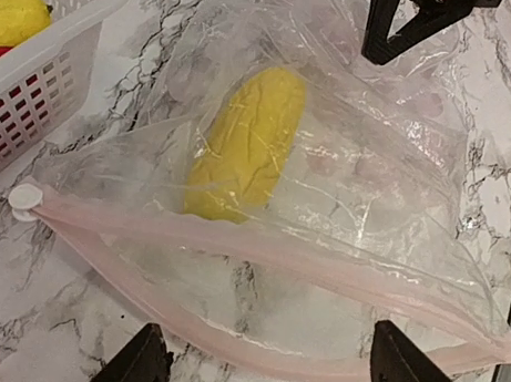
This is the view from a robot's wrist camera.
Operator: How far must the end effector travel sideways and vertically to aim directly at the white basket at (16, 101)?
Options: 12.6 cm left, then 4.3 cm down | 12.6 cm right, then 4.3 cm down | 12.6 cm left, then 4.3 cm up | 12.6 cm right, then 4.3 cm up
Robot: 12.6 cm left, then 4.3 cm up
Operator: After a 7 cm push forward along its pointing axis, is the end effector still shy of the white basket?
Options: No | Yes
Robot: Yes
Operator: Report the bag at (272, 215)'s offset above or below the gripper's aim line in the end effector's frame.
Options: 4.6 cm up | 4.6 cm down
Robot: 4.6 cm down
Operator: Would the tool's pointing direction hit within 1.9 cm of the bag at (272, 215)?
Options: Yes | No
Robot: No
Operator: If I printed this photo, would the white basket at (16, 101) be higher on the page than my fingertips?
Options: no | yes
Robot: yes
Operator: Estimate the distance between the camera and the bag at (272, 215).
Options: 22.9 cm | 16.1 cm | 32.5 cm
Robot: 22.9 cm
